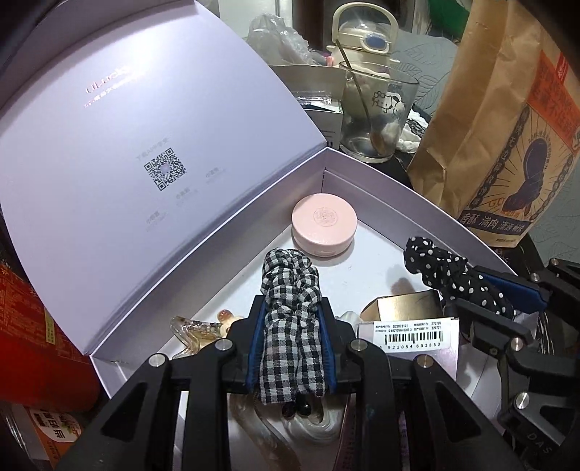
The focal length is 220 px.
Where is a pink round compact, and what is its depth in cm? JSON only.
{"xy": [323, 220], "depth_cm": 16.1}
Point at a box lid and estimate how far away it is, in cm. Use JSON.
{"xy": [144, 136], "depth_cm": 9.5}
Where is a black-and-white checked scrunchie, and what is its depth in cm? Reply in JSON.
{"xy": [290, 367], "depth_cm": 8.7}
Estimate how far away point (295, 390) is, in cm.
8.4
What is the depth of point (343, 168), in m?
0.16
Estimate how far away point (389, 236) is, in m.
0.17
